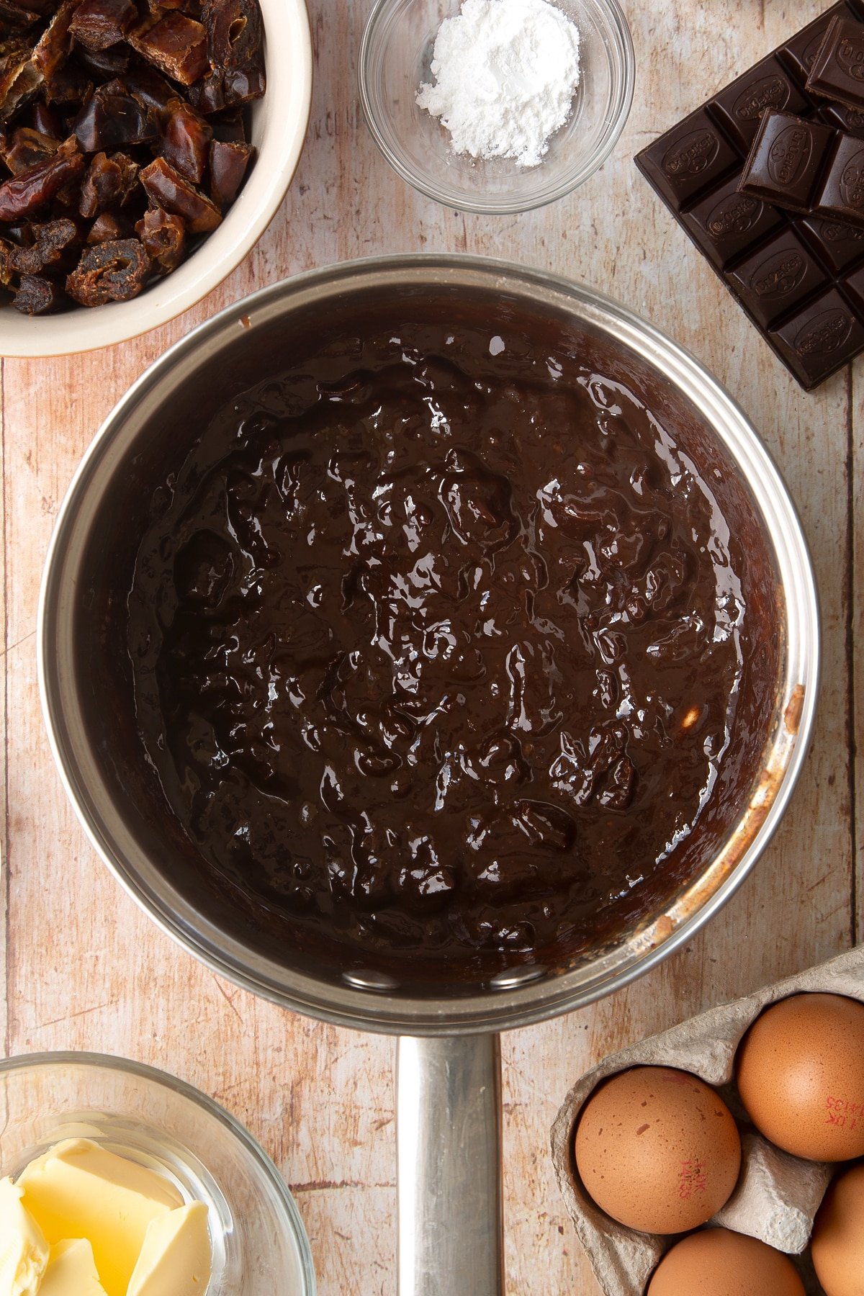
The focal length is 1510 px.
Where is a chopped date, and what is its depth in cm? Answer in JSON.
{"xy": [186, 140], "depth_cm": 39.8}
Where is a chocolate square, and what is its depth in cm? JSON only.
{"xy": [776, 278], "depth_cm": 42.5}
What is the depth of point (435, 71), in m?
0.44
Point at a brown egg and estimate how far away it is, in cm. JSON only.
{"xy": [657, 1150], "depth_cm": 39.3}
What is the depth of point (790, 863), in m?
0.43
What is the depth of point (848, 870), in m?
0.43
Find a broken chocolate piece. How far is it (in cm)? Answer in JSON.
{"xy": [788, 161], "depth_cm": 41.9}
